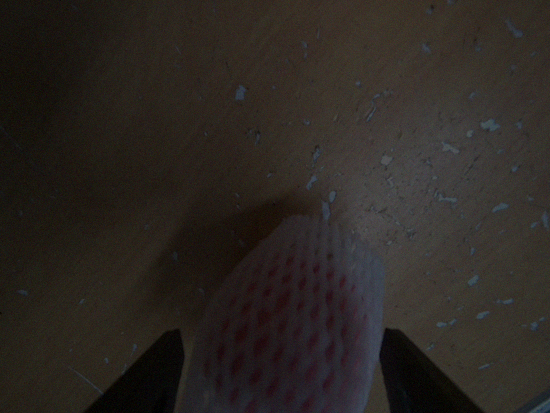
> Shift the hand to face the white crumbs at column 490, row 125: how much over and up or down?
right 123 mm, up 57 mm
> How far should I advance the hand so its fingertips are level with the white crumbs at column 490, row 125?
88 mm
